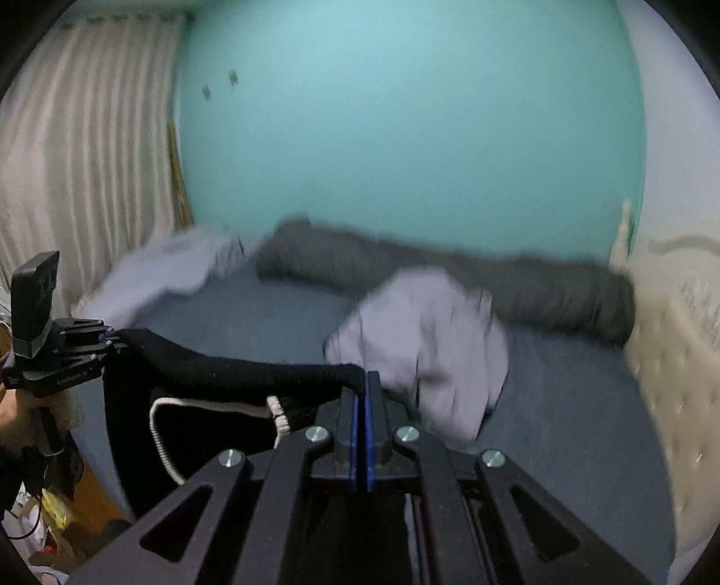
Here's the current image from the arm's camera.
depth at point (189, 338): 90.0 centimetres
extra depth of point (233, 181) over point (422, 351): 88.5 centimetres
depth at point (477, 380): 61.5 centimetres
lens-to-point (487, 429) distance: 60.5 centimetres
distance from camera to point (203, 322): 99.0 centimetres
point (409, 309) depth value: 71.7 centimetres
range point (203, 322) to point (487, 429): 105.1 centimetres
